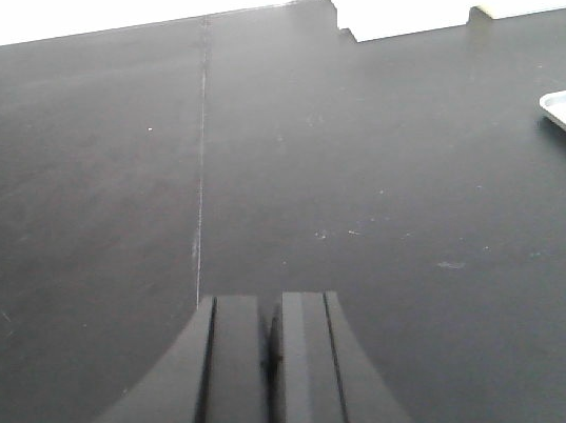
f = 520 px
For the point at (x=110, y=201) and the point at (x=176, y=300), which is farther from the camera?
1) the point at (x=110, y=201)
2) the point at (x=176, y=300)

1) the point at (x=110, y=201)

What's the depth to the point at (x=306, y=310)?
1) 0.04 m
2) 0.02 m
3) 0.06 m
4) 0.11 m

4) 0.11 m

Which has the lower depth value, the point at (x=144, y=196) or the point at (x=378, y=240)?
1) the point at (x=378, y=240)
2) the point at (x=144, y=196)

1) the point at (x=378, y=240)

Let me know the depth of the point at (x=221, y=59).
1) 3.05 m
2) 0.61 m
3) 1.78 m
4) 1.04 m

2) 0.61 m

Now find how far the point at (x=176, y=300) is from the point at (x=110, y=201).
1) 0.13 m
2) 0.09 m
3) 0.19 m

1) 0.13 m

I want to know how far the point at (x=308, y=189) is from the camera.
1) 0.22 m
2) 0.65 m
3) 1.10 m
4) 0.38 m

4) 0.38 m

